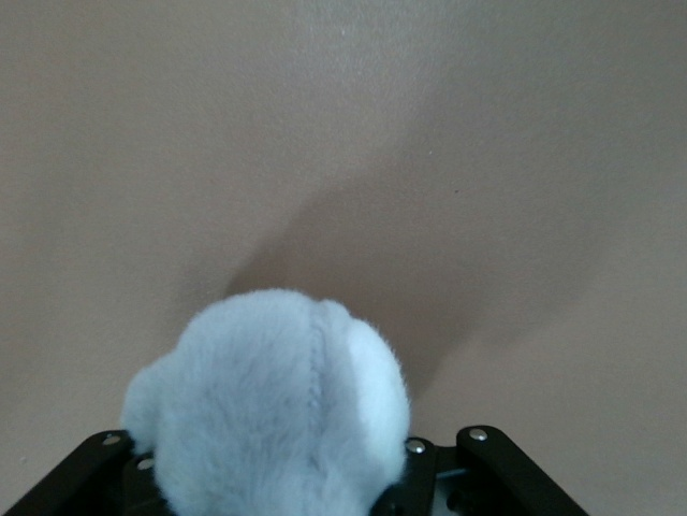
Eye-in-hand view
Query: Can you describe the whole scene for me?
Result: A pale, fuzzy object that looks like a plush toy sits between the black jaws of a gripper at the bottom of the view. Behind it is a plain beige-grey surface with a soft shadow and a few tiny specks. Nothing else is around it.
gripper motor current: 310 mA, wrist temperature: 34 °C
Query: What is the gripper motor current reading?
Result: The gripper motor current is 310 mA.
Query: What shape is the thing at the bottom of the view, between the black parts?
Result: It is a rounded, slightly lumpy dome shape.
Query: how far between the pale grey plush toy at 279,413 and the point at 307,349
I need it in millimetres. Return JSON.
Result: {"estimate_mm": 19}
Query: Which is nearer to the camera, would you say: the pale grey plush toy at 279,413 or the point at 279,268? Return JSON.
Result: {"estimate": "pale grey plush toy at 279,413"}
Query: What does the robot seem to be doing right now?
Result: It seems to be holding or grasping a soft, fuzzy object with its gripper.
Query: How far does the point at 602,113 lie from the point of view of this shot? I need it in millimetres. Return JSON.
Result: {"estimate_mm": 158}
